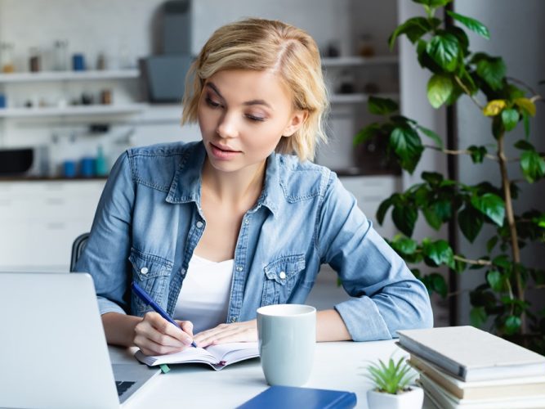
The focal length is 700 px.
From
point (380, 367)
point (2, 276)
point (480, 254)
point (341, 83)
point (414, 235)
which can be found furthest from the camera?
point (341, 83)

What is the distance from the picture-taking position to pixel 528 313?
8.08 feet

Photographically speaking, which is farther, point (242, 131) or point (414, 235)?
point (414, 235)

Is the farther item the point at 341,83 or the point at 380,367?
the point at 341,83

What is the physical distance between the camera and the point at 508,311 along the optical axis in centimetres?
252

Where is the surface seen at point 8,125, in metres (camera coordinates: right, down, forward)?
(-2.35, -0.70, 6.22)

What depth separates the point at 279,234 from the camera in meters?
1.39

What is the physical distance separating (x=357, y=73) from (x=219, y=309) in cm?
473

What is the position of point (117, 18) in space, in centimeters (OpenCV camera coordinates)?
(-135, -161, 606)

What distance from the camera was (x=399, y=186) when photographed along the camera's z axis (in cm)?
523

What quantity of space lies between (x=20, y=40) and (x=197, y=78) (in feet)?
17.6

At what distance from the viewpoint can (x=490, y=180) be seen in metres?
2.88

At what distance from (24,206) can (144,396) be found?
5.05 meters

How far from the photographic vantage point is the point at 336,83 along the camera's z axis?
593 centimetres

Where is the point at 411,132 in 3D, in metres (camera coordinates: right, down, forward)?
(0.48, -0.25, 2.38)

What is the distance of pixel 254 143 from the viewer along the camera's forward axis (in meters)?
1.27

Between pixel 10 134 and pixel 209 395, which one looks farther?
pixel 10 134

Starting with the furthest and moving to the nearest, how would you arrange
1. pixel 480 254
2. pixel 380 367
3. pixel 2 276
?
pixel 480 254 > pixel 380 367 > pixel 2 276

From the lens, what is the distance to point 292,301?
145cm

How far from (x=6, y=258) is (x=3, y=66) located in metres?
1.66

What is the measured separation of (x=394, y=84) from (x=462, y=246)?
302cm

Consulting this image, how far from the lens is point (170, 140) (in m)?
5.94

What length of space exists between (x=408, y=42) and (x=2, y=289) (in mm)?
4344
